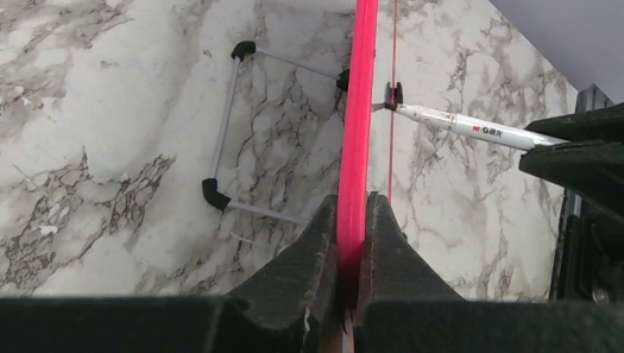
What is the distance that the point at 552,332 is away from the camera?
0.03 m

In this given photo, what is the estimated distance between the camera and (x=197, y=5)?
446 millimetres

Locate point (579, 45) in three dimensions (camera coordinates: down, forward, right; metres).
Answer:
(-0.208, 0.759, 0.426)

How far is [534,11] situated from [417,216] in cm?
47.6

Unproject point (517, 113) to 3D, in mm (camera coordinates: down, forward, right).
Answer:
(-83, 649, 273)

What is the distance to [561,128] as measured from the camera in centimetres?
23.7

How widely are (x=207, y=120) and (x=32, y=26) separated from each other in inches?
5.08

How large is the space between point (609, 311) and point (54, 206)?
0.34 metres

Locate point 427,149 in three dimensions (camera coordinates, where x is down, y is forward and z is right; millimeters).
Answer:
(-28, 524, 121)

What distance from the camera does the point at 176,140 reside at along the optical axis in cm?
38.6

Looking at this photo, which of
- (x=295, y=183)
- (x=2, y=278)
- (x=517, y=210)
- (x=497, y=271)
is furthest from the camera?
(x=517, y=210)

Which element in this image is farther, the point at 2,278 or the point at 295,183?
the point at 295,183

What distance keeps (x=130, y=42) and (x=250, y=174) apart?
0.435 ft

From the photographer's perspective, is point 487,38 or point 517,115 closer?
point 517,115

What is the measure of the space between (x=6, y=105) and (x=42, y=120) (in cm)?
2.1

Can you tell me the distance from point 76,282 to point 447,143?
37.5cm

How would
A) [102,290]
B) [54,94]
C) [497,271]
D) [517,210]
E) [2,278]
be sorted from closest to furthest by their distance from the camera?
[2,278], [102,290], [54,94], [497,271], [517,210]

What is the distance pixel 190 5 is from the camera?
44.2cm

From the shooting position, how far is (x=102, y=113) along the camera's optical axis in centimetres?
36.6

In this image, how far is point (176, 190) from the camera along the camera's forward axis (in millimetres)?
371

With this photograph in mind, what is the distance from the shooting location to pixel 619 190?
0.23 metres

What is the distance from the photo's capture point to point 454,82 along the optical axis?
60.1cm
